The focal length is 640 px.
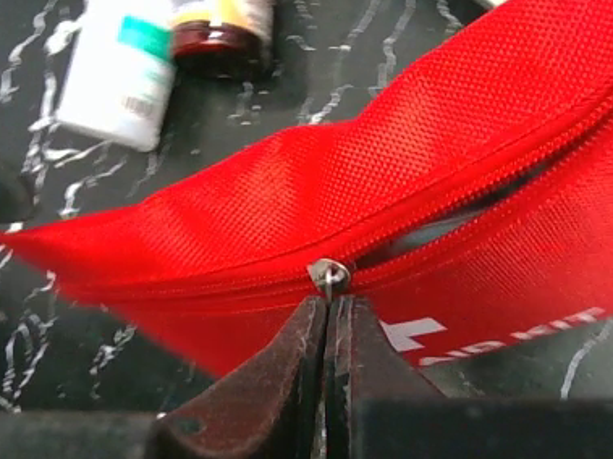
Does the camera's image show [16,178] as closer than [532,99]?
No

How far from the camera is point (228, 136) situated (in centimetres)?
31.2

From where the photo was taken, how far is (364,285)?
14.6cm

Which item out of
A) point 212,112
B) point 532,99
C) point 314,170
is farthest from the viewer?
point 212,112

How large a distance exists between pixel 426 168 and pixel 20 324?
28.4 centimetres

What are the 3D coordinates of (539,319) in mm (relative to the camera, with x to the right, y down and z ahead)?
(62, 24, 164)

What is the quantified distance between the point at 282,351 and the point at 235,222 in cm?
5.2

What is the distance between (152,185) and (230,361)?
153 millimetres

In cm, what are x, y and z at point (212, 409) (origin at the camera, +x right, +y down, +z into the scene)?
(-1.2, 2.3, 8.1)

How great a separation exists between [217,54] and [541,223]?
0.182 meters

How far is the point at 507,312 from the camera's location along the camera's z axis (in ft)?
0.527

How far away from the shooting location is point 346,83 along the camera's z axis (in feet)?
0.960

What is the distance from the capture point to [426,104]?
12.9cm

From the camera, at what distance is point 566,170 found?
0.129 metres

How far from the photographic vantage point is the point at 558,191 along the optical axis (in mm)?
132

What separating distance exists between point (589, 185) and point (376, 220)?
47mm

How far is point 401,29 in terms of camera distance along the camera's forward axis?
28.6 centimetres

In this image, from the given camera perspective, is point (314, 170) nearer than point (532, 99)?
No

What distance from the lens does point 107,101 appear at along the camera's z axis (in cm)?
28.9

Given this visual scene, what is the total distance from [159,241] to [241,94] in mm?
165

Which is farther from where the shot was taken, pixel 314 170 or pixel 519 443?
pixel 314 170

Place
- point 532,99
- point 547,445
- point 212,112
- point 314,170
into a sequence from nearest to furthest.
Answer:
1. point 547,445
2. point 532,99
3. point 314,170
4. point 212,112

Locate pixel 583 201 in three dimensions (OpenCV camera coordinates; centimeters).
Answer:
(6.1, -0.6, 13.4)
